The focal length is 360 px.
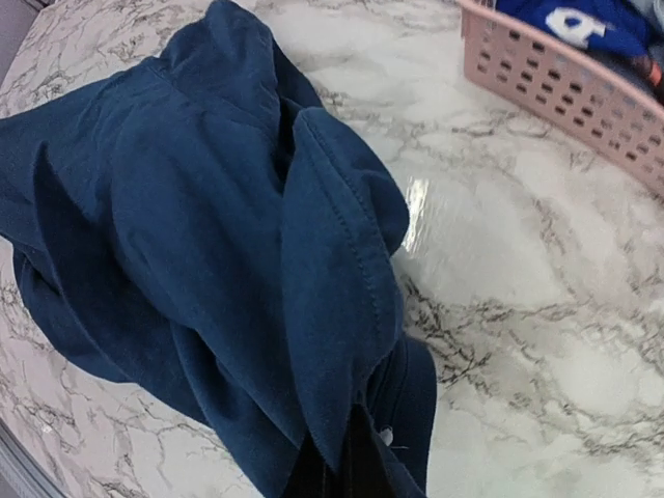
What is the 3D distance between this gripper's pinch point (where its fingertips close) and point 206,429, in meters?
0.200

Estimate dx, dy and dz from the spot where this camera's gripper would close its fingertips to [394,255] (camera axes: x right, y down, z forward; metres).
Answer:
(0.045, -0.046, 0.134)

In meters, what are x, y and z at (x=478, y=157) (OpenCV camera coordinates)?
(0.105, -0.060, 0.222)

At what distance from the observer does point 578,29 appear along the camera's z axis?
0.438ft

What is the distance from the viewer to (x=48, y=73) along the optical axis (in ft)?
1.297

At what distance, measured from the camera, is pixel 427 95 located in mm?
236

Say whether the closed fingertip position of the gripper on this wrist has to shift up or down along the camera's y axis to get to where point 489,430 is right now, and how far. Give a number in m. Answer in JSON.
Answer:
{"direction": "down", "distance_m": 0.068}

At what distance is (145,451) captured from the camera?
0.850ft

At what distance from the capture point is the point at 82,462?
11.02 inches

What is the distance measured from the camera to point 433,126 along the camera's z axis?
232mm

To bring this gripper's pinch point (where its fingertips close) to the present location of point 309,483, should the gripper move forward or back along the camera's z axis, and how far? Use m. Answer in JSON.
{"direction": "back", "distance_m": 0.032}

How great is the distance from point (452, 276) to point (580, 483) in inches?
7.35

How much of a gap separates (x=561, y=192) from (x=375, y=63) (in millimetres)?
167

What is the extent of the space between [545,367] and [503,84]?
0.189m

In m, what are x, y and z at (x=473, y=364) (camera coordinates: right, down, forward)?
(0.095, 0.075, 0.205)

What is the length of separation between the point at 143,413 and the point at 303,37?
35.4 cm

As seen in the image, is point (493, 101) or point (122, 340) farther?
point (493, 101)

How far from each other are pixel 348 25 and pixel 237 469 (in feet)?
1.216

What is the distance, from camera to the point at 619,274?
184mm

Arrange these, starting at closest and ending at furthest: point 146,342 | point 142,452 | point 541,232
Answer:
point 146,342
point 541,232
point 142,452

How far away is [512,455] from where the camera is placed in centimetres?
18.8

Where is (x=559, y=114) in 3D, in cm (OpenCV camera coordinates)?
(15.7, -8.8, 19.1)

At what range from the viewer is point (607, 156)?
0.191 meters

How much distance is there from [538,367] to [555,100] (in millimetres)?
171

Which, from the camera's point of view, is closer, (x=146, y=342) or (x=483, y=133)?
(x=146, y=342)

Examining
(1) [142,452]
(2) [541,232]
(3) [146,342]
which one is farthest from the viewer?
(1) [142,452]
